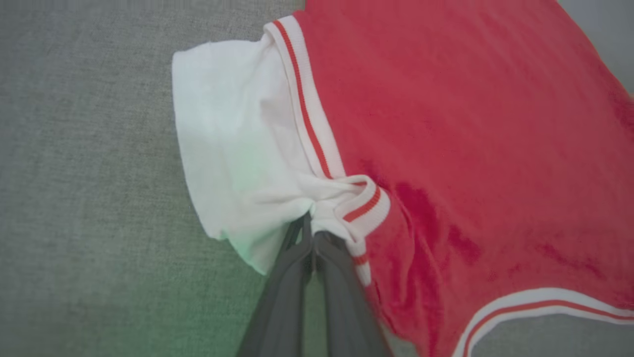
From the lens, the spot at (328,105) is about 135 millimetres away.
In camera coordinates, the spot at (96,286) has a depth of 93 millimetres.
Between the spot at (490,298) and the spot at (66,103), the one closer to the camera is the spot at (66,103).
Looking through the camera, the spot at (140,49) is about 122 millimetres away.
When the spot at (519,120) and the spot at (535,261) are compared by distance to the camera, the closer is the spot at (535,261).
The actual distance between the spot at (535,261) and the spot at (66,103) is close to 273 millimetres.
